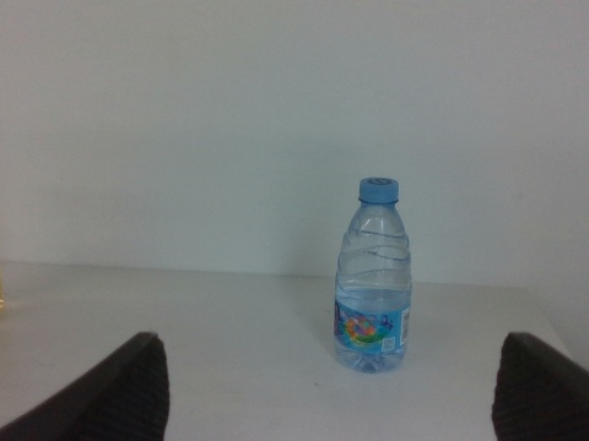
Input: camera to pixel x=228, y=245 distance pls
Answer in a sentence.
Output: From the lens, pixel x=228, y=245 is about 68 centimeters away.
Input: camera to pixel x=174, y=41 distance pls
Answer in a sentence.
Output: From the lens, pixel x=174, y=41 is about 61 centimeters away.
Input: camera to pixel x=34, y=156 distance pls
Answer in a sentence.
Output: From the lens, pixel x=34, y=156 is about 67 centimeters away.
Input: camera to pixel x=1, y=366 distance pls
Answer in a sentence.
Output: From the lens, pixel x=1, y=366 is about 49 centimeters away.
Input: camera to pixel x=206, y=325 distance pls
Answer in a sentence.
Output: From the lens, pixel x=206, y=325 is about 56 centimeters away.
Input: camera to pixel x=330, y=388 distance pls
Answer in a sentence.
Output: From the lens, pixel x=330, y=388 is about 46 centimeters away.
